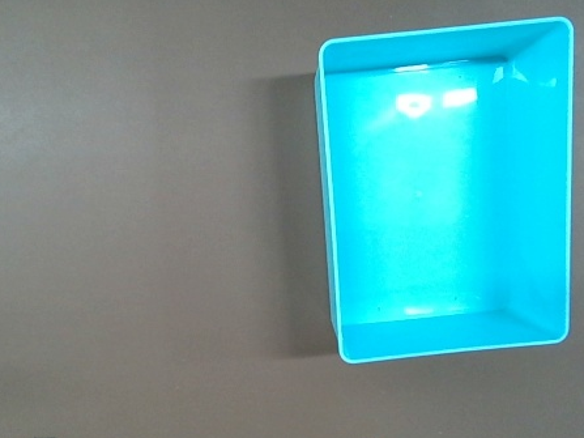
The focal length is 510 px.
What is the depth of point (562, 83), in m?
0.49
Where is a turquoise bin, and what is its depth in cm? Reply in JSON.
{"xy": [446, 123], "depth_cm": 58.4}
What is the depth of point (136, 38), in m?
0.56
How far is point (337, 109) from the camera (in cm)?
58.0
